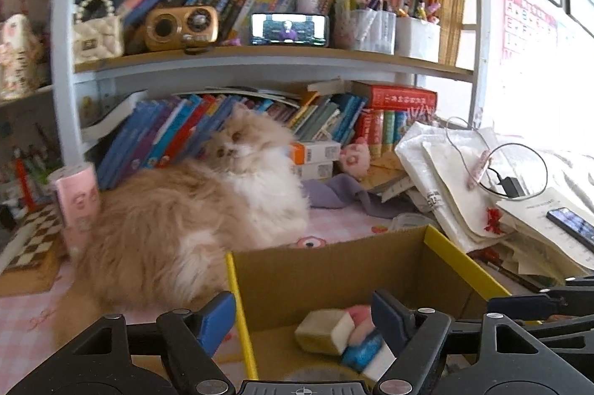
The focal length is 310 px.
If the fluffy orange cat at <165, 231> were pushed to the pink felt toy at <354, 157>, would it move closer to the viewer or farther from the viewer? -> farther
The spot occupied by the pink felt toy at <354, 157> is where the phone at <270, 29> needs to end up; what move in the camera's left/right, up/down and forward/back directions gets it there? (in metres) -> right: 0.174 m; down: 0.235 m; forward: 0.145 m
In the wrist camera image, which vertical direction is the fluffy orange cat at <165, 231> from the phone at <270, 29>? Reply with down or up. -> down
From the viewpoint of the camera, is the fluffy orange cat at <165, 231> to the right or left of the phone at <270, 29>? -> left
